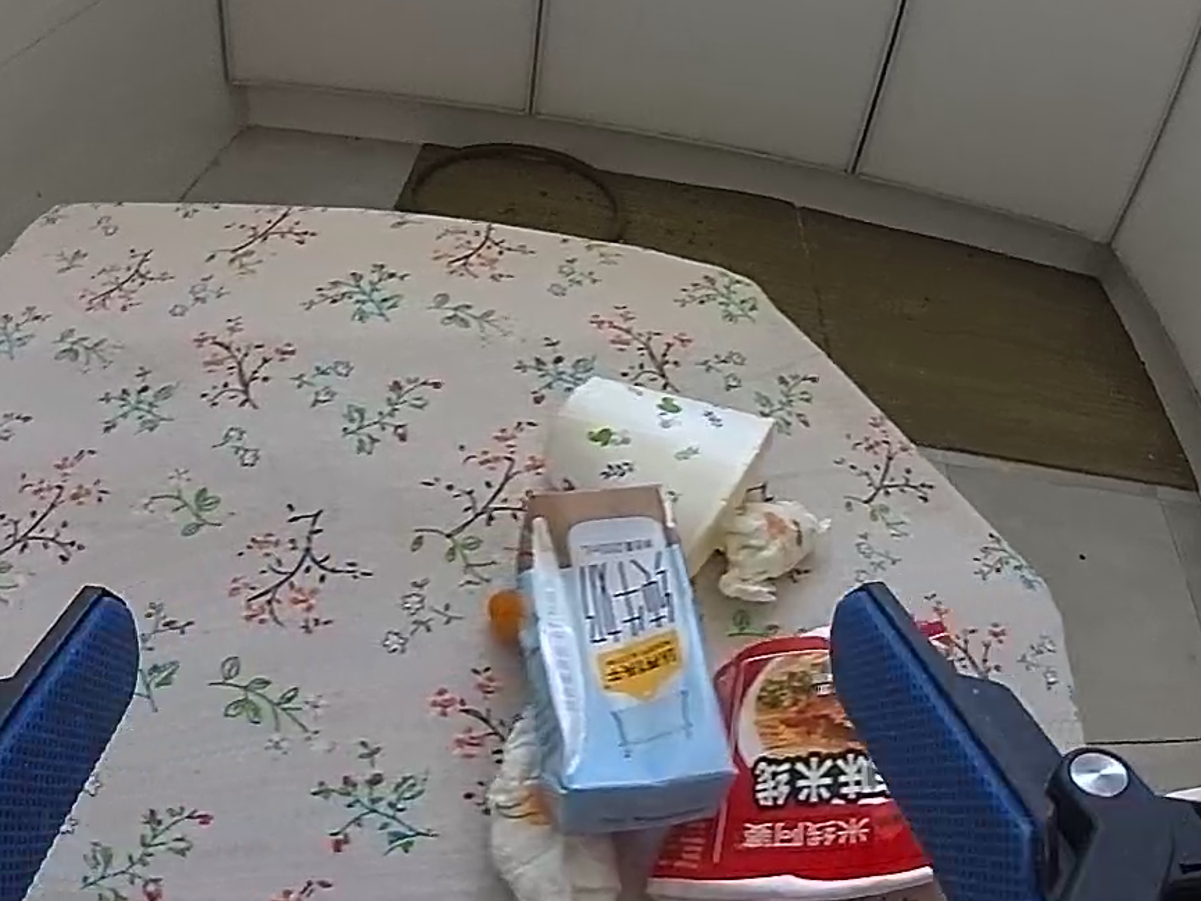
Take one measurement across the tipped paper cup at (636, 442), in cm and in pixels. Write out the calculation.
True size ≈ 8.6 cm
Opposite edges: (560, 403), (746, 500)
Size in the image = √((746 - 560)² + (500 - 403)²) = 210 px
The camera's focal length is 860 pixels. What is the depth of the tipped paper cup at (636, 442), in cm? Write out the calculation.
Depth = focal length × true size / size in the image = 860 × 8.6 / 210 = 35.2 cm
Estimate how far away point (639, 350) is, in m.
0.424
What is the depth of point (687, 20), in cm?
87.4
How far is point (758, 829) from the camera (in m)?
0.221
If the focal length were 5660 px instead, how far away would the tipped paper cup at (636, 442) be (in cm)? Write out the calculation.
Depth = focal length × true size / size in the image = 5660 × 8.6 / 210 = 231.8 cm
